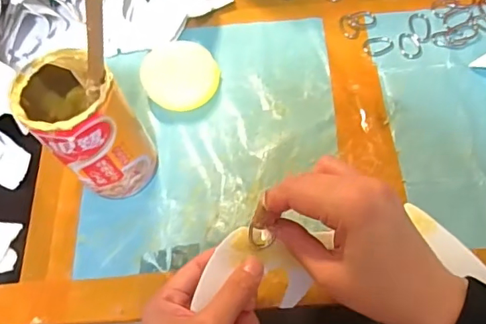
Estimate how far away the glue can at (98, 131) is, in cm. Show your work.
Opposite edges: (28, 64), (151, 180)
Real size ≈ 12.9 cm
Apparent size = √((151 − 28)² + (180 − 64)²) = 169 px
Focal length ≈ 490 px
Distance = focal length × real size ÷ apparent size = 490 × 12.9 ÷ 169 = 37.4 cm
